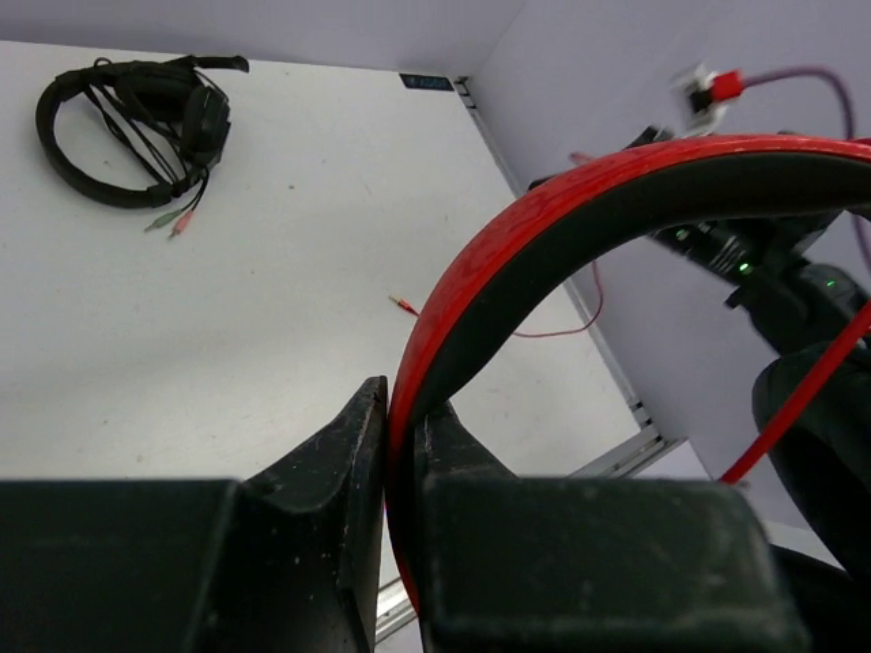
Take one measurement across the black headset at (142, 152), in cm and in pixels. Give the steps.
Real size: about 16.3 cm
Opposite edges: (142, 61), (142, 207)
Size in the image = 207 - 61 = 146 px
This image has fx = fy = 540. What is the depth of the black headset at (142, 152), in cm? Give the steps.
Depth = focal length * real size / size in the image = 540 * 16.3 / 146 = 60.3 cm
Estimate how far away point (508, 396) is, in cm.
71.9
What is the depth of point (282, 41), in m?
0.75
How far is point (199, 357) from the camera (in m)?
0.55
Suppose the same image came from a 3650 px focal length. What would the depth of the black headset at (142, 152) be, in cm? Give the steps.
Depth = focal length * real size / size in the image = 3650 * 16.3 / 146 = 407.5 cm
